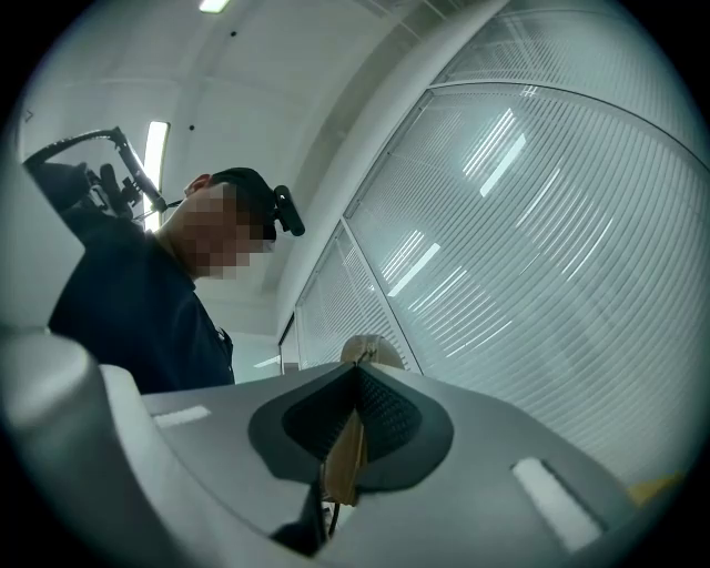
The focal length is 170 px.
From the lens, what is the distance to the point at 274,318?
8.472 feet

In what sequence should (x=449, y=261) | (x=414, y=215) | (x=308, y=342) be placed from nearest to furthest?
(x=449, y=261)
(x=414, y=215)
(x=308, y=342)

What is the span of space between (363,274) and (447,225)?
1.594 feet

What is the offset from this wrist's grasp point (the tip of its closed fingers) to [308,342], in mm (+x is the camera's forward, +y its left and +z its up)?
(1254, 407, -464)

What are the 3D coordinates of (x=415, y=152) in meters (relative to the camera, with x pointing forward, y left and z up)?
(0.727, -0.304, 0.679)

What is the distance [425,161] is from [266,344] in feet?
8.96

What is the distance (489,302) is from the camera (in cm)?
38.0

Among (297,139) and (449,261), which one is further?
(297,139)

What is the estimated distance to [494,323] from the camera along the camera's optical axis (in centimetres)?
35.9

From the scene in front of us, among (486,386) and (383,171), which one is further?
(383,171)

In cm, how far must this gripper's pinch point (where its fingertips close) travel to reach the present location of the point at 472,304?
45.7

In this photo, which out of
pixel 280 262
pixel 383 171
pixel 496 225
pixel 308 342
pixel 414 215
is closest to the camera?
pixel 496 225

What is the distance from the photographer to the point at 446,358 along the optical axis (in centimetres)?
44.2

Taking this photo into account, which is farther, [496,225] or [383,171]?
[383,171]

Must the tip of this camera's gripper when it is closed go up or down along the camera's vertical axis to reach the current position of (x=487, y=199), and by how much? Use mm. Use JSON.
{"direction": "up", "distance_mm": 313}

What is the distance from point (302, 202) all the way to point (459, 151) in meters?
1.96

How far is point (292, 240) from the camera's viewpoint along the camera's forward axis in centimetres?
237.5

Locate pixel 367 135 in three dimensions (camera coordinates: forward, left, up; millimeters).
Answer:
(1138, -86, 1216)

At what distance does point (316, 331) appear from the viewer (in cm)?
127.0

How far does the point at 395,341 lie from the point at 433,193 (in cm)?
61.2

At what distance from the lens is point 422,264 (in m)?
0.60

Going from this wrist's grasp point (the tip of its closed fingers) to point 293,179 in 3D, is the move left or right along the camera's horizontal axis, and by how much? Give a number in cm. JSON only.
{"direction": "left", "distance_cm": 75.4}

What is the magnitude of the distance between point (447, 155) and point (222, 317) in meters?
3.12

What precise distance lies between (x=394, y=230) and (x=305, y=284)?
1112mm

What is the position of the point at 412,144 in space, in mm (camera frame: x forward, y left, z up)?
(756, -304, 762)

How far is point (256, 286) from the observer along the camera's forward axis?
8.880ft

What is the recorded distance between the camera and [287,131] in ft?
4.46
